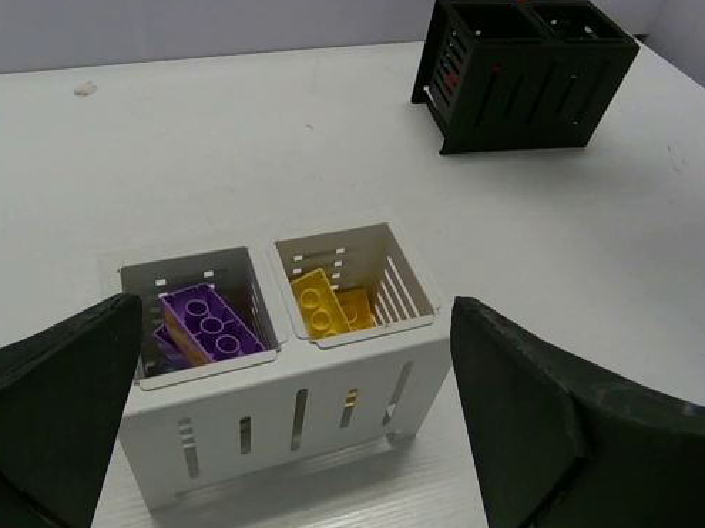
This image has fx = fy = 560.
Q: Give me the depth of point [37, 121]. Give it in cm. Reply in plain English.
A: Maybe 57.5 cm.
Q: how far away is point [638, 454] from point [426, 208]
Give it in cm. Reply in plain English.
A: Looks like 51.1 cm.
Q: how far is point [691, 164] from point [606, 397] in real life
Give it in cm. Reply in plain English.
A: About 71.6 cm, straight-line.
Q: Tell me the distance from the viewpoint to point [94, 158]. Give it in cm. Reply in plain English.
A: Looks like 55.0 cm.
